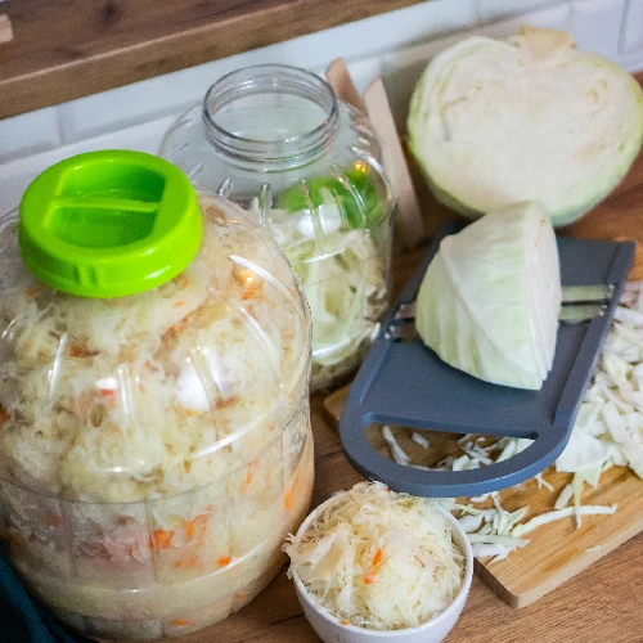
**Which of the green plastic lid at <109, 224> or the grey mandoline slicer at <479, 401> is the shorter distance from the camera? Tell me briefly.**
The green plastic lid is closer.

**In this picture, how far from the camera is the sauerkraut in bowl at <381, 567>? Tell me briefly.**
Its depth is about 92.6 cm.

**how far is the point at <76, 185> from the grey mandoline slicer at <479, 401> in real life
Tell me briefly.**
Roughly 33.7 cm in a straight line.

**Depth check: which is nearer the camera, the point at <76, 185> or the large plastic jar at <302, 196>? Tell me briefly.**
The point at <76, 185> is closer to the camera.

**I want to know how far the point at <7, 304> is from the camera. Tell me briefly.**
87.7 cm or so.

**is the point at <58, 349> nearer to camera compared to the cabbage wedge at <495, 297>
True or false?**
True.

